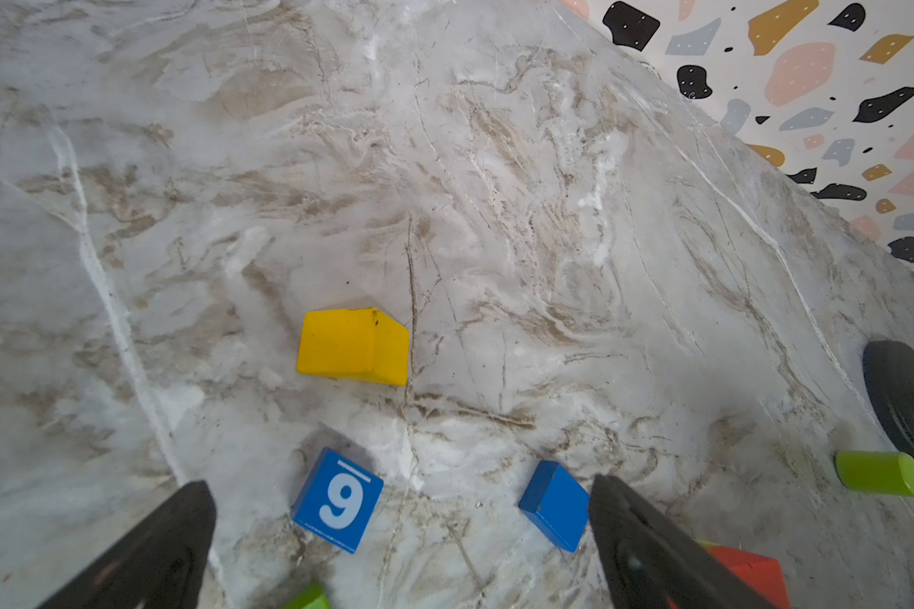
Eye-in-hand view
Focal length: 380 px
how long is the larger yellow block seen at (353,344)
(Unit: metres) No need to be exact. 0.06 m
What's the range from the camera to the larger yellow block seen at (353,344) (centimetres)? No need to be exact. 18 cm
